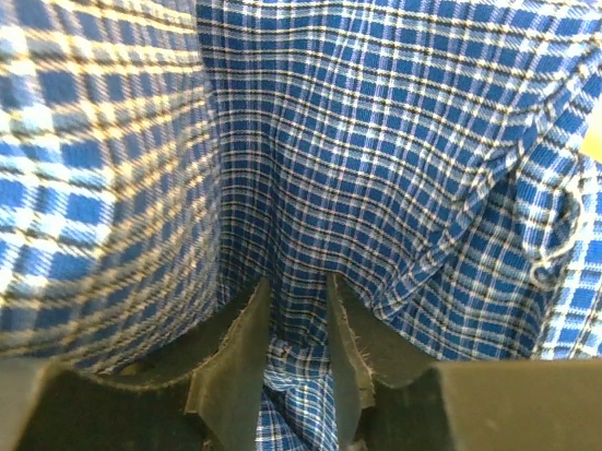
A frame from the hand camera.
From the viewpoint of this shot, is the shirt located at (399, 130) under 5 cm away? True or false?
false
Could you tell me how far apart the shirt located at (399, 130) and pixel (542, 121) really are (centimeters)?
3.4 cm
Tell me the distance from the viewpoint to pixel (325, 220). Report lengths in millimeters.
134 mm
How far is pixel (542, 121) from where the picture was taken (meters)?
0.096 m
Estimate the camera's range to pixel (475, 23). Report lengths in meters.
0.096 m
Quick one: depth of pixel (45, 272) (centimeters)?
6.4 cm
